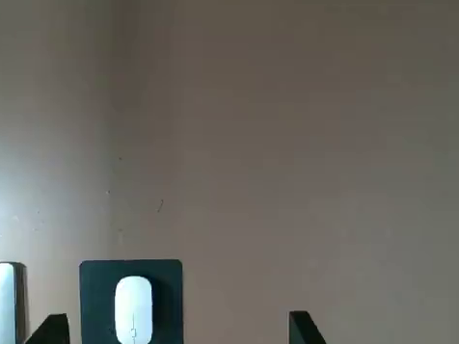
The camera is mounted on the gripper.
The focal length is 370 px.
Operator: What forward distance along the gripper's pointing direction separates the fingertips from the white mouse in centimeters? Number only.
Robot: 39.5
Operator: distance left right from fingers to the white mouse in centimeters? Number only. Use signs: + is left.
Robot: +9.7
